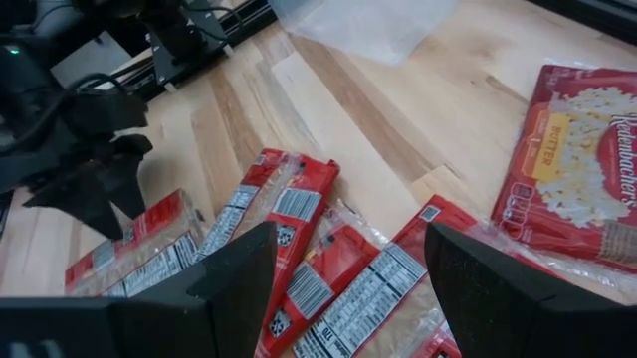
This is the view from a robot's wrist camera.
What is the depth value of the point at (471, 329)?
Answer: 8.1 centimeters
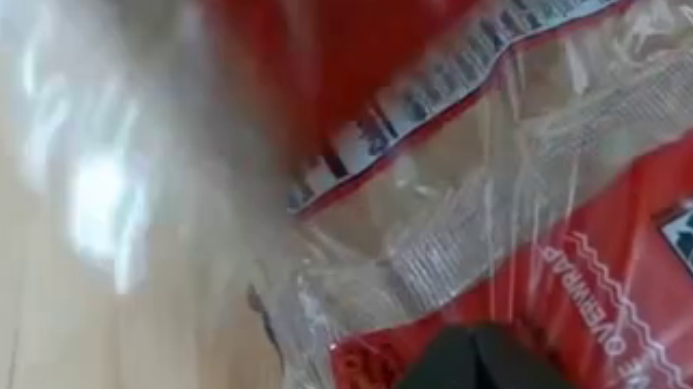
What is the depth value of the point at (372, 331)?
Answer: 11.7 centimeters
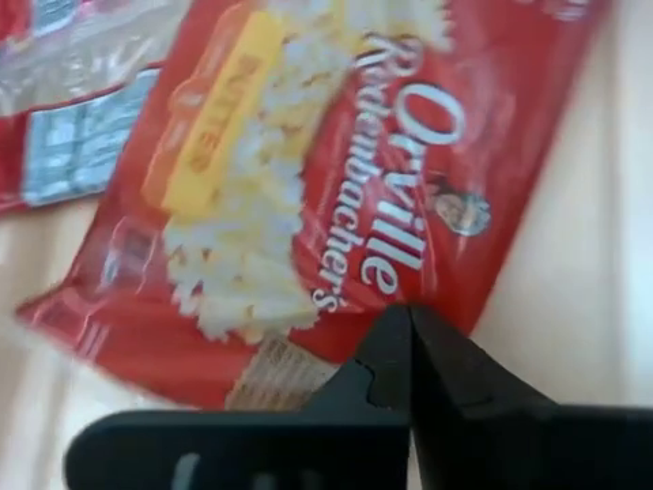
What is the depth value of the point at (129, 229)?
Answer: 12.7 centimeters
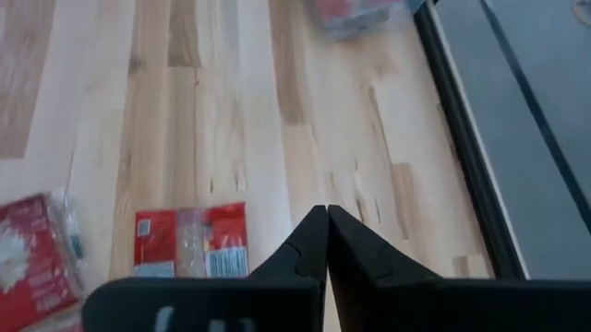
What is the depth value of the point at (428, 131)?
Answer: 40.4 centimeters
